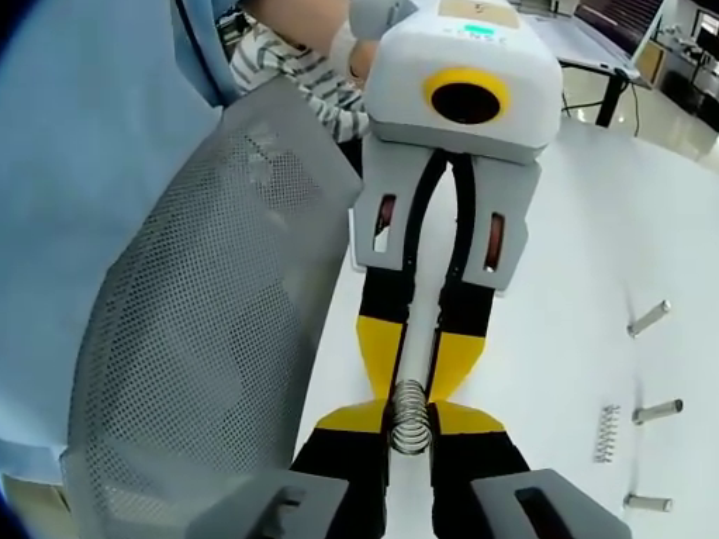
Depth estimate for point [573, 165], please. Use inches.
13 inches.
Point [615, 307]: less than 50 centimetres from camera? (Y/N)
Y.
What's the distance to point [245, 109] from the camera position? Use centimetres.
23 centimetres.
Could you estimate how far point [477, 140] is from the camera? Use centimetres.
10 centimetres.
